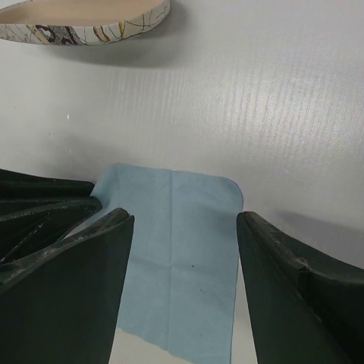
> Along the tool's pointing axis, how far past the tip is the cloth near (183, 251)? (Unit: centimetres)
approximately 1.3 centimetres
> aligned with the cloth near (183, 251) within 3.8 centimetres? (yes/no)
no
